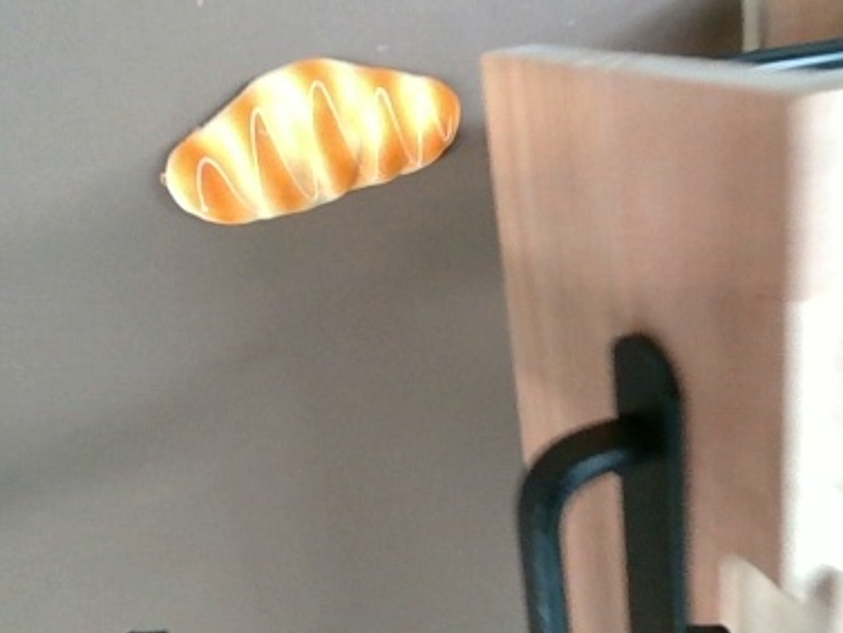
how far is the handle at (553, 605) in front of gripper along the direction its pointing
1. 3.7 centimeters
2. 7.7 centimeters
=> 1
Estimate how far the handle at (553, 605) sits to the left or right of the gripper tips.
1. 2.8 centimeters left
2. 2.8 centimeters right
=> 2
